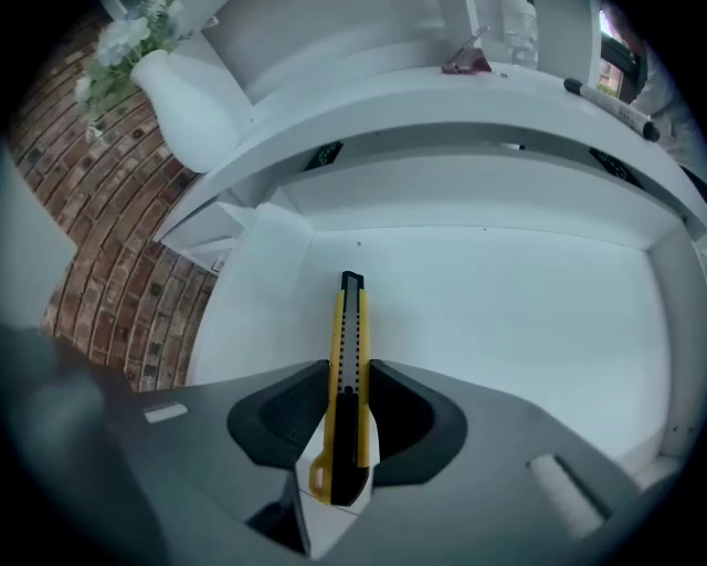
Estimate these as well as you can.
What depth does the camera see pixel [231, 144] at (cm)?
It's roughly 16.2 cm from the lens.

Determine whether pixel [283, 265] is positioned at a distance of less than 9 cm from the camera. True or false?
False

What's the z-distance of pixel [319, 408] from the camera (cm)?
It's 8.7 cm away.

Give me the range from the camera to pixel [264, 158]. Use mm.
79 mm from the camera.

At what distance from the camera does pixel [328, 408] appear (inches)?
I'd say 3.6 in.

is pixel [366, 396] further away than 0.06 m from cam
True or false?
True

